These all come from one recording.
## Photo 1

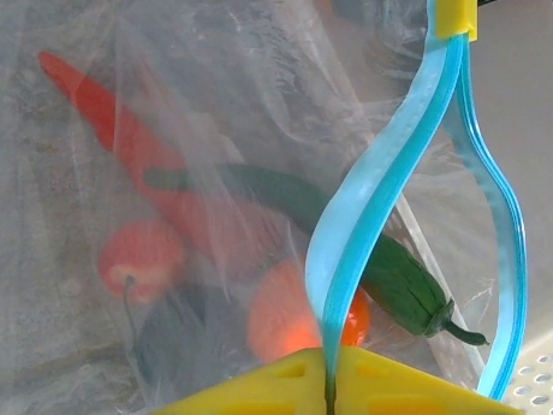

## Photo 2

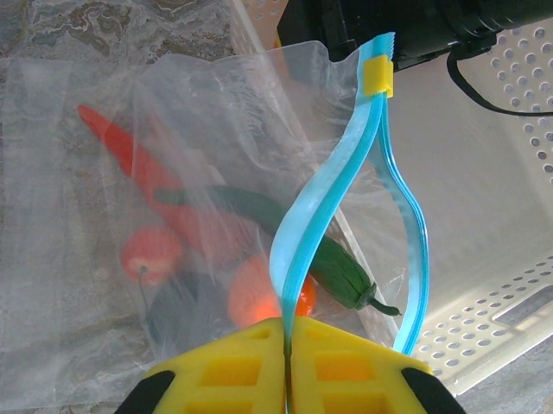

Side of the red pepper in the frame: left.
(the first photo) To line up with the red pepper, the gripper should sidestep left.
